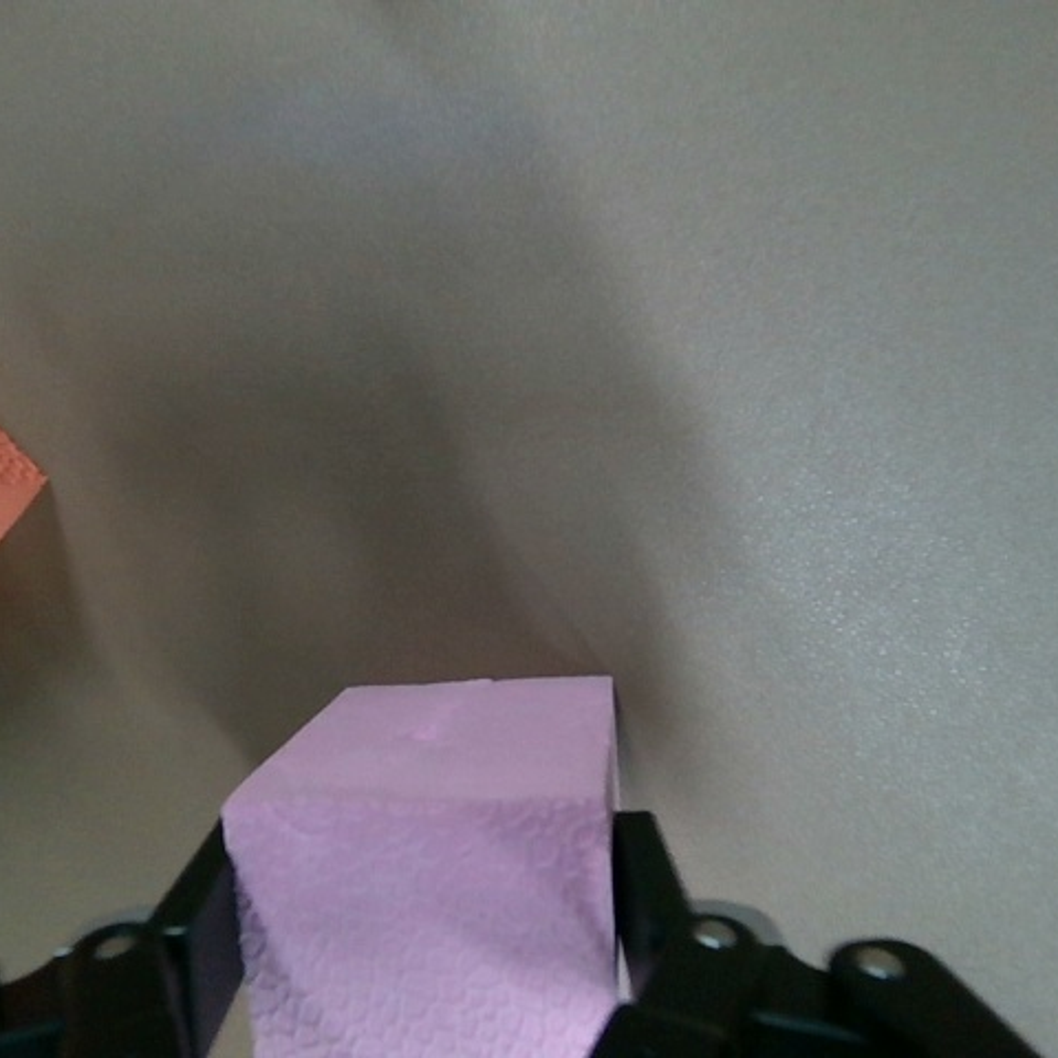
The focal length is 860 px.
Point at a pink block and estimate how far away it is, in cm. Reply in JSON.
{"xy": [417, 847], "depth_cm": 12.4}
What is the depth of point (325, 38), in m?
0.176
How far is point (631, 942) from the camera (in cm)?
13.0
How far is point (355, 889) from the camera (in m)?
0.126
